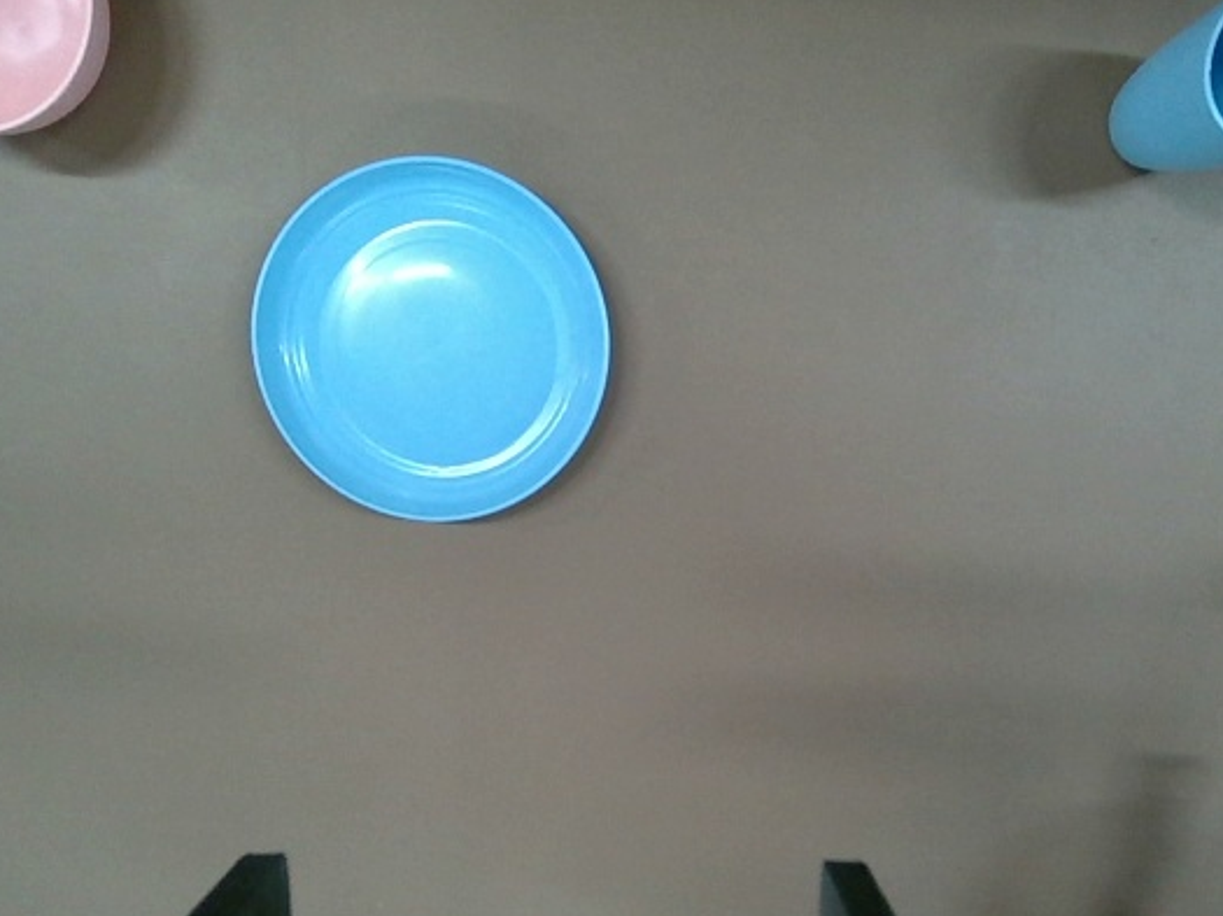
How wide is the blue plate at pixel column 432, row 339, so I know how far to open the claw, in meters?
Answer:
0.201 m
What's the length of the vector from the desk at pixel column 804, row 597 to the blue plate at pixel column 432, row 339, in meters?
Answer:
0.272 m
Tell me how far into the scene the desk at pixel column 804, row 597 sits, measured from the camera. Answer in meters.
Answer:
0.560 m
